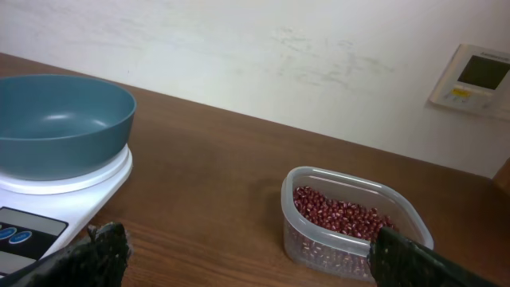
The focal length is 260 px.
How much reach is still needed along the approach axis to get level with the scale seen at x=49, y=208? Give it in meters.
0.14
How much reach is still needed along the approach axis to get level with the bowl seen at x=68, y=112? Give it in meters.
0.26
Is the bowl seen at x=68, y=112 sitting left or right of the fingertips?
left
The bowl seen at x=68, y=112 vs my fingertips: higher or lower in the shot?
higher
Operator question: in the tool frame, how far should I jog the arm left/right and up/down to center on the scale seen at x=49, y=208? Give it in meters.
left 0.21; down 0.10
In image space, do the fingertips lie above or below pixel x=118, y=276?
above
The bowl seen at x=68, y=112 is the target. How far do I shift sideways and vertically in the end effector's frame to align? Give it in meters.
left 0.26; down 0.04
